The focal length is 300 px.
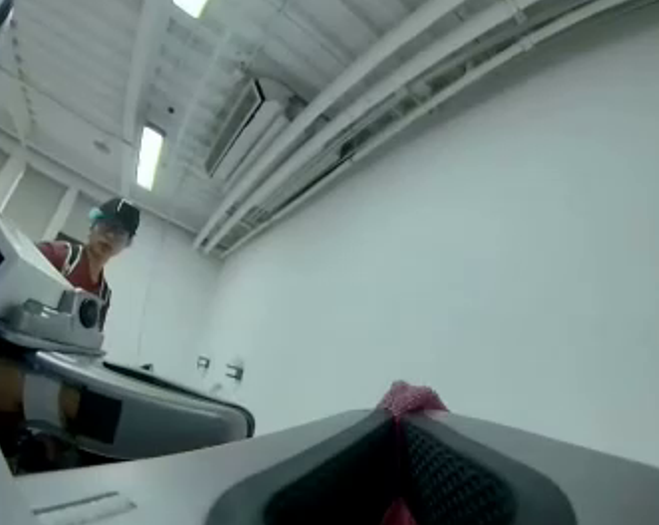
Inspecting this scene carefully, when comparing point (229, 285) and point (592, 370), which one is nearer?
point (592, 370)

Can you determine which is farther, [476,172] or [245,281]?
[245,281]

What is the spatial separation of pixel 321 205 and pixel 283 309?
2.766 ft

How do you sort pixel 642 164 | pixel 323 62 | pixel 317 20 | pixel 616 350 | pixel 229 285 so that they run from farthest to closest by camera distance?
pixel 229 285, pixel 323 62, pixel 317 20, pixel 642 164, pixel 616 350

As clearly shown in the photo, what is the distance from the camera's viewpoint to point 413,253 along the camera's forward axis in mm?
1294

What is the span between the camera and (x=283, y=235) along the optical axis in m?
2.76

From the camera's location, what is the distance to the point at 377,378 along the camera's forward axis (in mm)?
1173

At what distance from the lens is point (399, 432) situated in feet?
0.31

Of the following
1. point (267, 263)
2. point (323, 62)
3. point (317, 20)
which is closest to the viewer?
point (317, 20)

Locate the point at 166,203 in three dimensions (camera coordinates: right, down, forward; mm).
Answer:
(-2241, -779, 3976)

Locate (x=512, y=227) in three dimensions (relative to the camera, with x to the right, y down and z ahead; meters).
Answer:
(0.638, -0.124, 0.920)

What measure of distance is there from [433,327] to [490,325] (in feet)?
0.78

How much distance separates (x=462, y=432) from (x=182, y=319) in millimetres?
4305

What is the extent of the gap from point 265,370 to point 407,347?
1.23m

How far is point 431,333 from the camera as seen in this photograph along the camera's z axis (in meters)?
1.04

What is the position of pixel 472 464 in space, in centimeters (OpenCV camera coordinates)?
(3.3, 5.1, 6.0)

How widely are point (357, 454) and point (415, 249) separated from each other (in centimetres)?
127.7

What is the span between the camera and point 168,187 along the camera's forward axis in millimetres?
3619

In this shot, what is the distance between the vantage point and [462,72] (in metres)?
1.30

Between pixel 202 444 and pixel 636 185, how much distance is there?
3.636 ft

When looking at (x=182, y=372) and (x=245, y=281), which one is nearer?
(x=245, y=281)

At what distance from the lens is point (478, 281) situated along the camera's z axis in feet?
3.14

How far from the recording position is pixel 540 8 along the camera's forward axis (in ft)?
3.06
